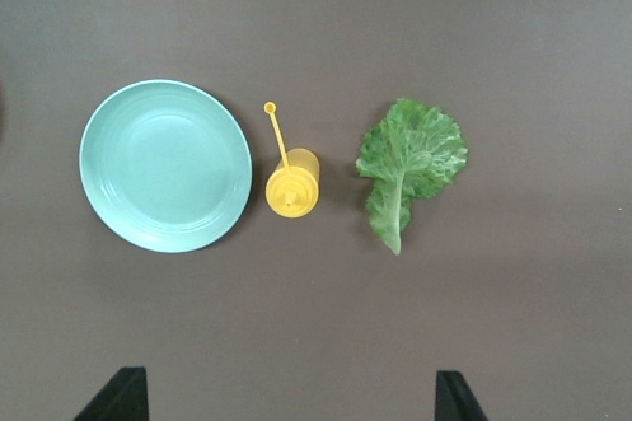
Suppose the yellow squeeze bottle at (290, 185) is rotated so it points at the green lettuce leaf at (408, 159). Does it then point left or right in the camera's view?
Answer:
right
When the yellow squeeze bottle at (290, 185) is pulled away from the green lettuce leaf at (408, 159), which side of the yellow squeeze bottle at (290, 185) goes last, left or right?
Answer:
right
